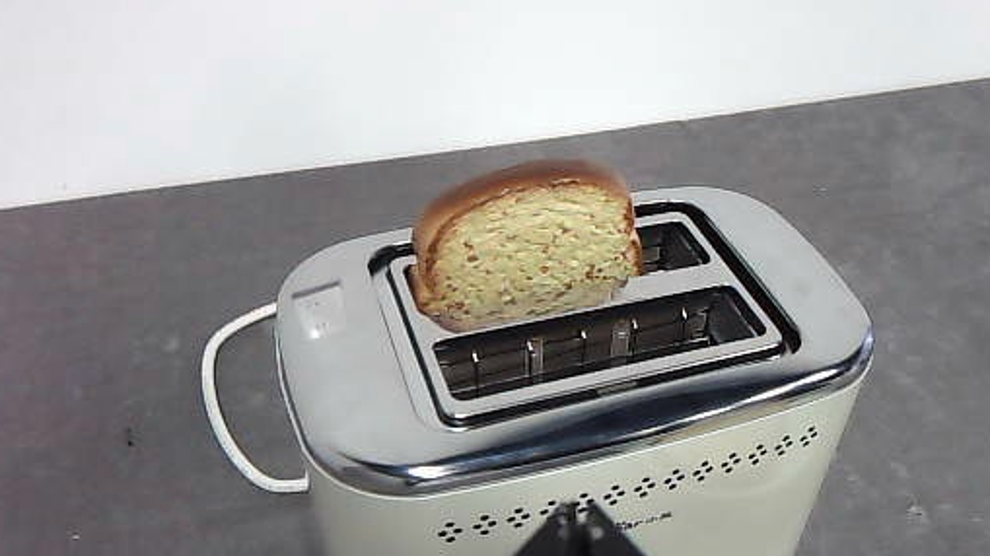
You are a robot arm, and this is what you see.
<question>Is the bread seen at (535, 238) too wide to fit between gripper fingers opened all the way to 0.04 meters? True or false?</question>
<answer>True</answer>
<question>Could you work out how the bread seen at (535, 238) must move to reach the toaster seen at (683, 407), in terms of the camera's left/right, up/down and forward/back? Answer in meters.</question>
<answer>0.060 right, 0.072 down, 0.045 back</answer>
